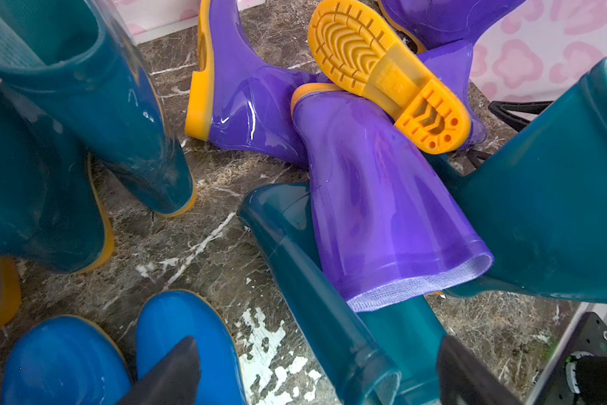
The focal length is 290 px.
The purple boot at pixel [401, 247], length end to end, in centimetres? Roughly is fine. around 26 centimeters
Not the length, the width: how wide is the purple boot at pixel [401, 247], in centimetres? Roughly is fine. around 14 centimeters
How far are the purple boot at pixel [401, 247] and the dark teal rain boot at pixel [86, 73] from each other, in centimetres? Roughly is fine. around 24 centimeters
Which is more close to camera, the purple boot at pixel [401, 247] or the dark teal rain boot at pixel [86, 73]? the dark teal rain boot
